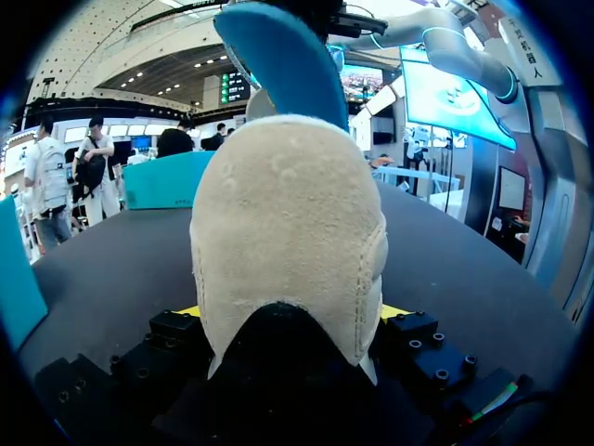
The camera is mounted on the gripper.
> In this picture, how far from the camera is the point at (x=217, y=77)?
About 210.2 inches.
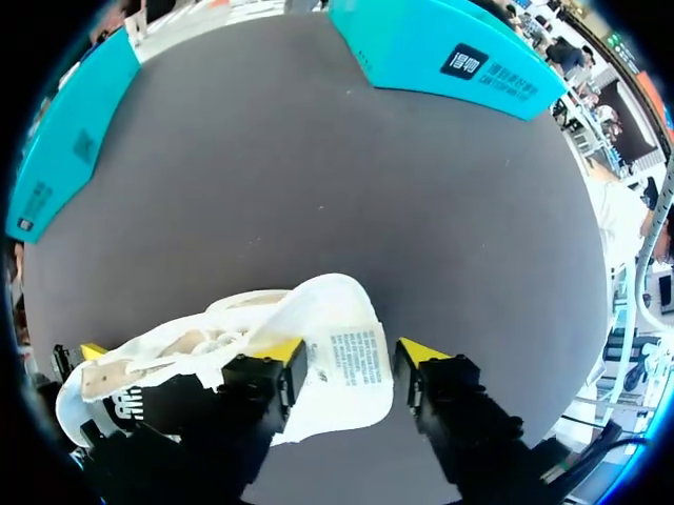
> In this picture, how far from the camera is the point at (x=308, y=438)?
About 5.8 inches.
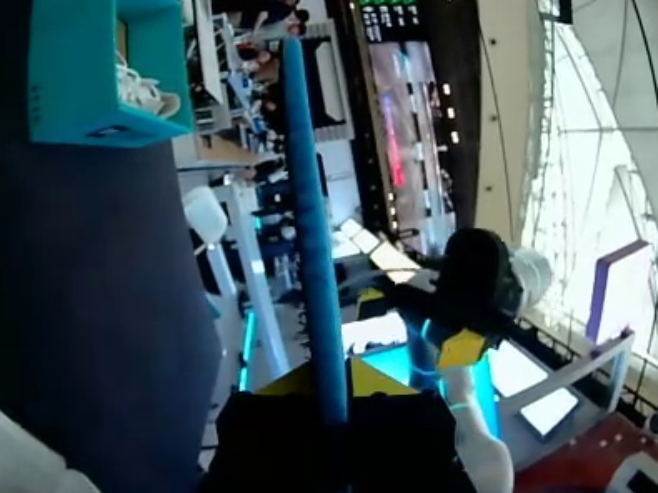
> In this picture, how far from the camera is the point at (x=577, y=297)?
About 172.9 inches.
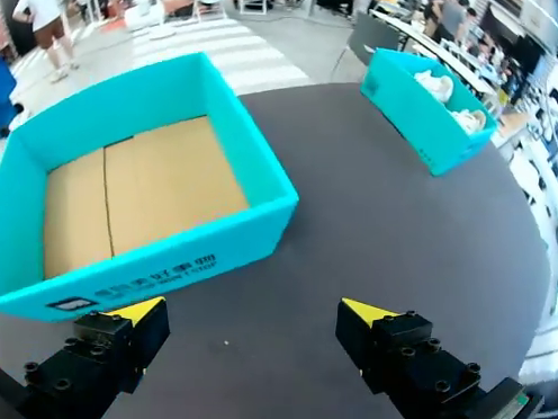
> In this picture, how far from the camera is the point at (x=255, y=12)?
About 118.1 inches.
